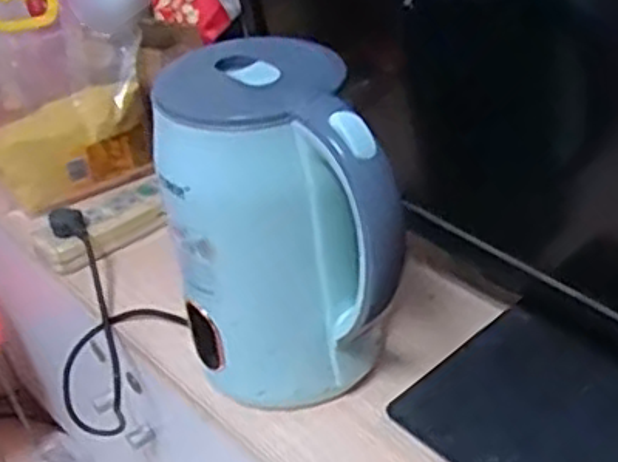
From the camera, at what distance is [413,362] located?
69.6 cm

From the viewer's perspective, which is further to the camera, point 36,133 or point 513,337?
point 36,133

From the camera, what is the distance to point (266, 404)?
0.662 meters

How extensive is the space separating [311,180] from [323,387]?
0.182m

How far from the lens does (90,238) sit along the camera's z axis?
88.2 centimetres

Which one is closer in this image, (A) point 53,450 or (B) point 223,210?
(B) point 223,210

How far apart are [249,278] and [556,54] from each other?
1.578 metres

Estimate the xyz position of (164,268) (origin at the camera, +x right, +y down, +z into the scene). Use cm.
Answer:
(-14.5, 3.8, 89.1)

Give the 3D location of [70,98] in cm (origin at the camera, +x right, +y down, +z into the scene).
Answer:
(-25.6, -14.2, 97.3)

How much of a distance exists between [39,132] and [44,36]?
10.0 cm

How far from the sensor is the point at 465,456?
1.979ft

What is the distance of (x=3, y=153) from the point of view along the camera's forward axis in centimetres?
92.1

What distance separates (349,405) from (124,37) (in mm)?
511

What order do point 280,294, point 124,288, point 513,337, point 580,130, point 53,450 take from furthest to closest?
point 580,130
point 53,450
point 124,288
point 513,337
point 280,294

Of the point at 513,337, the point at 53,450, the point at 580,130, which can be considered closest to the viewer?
the point at 513,337

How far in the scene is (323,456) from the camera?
0.653 m

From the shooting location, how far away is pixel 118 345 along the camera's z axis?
0.810m

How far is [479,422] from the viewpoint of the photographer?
62.4 centimetres

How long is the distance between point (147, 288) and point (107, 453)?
41.4cm

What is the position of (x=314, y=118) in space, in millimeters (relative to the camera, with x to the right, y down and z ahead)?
(4, -70, 546)

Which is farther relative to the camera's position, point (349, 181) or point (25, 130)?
point (25, 130)

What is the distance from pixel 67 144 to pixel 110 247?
0.121 m

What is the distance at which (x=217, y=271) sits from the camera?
621 millimetres
